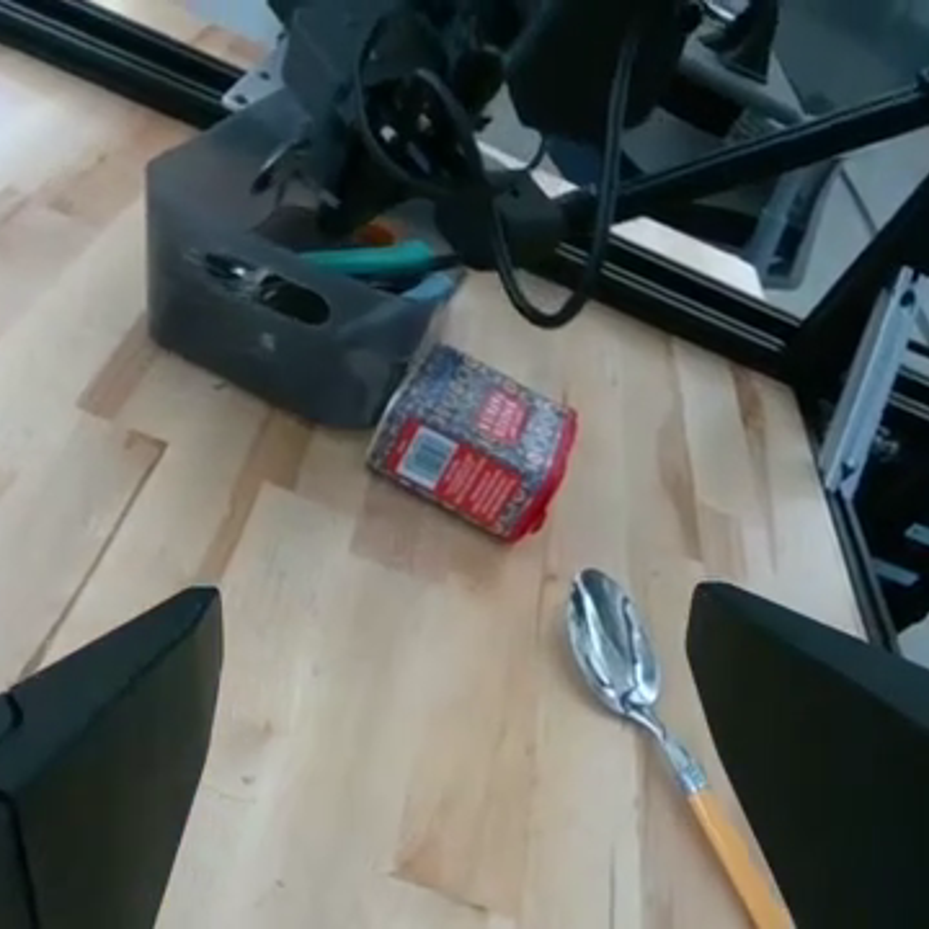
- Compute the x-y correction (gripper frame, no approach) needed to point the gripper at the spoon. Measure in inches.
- Right by 3.4 inches, then down by 5.4 inches
